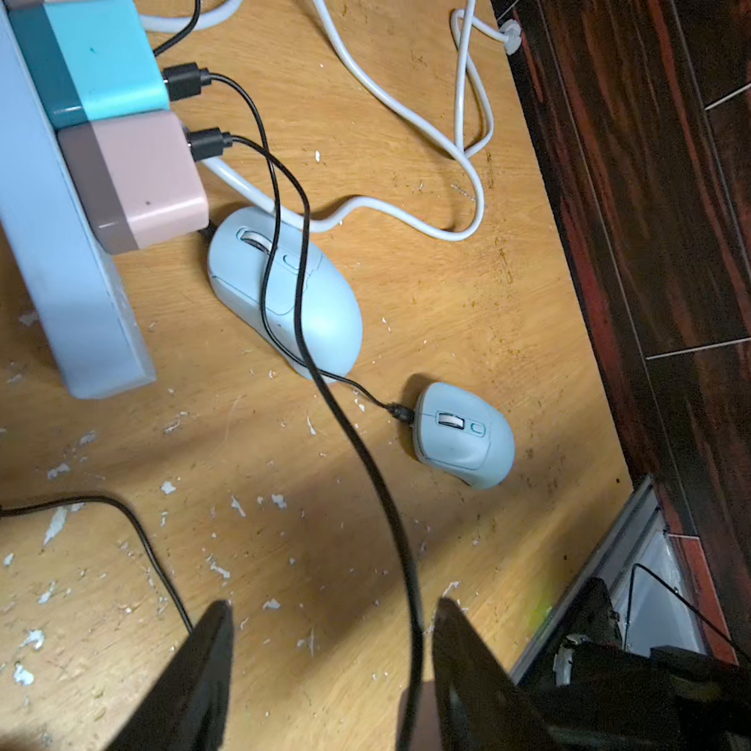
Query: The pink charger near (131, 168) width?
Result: 44 mm
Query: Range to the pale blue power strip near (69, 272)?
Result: 149 mm
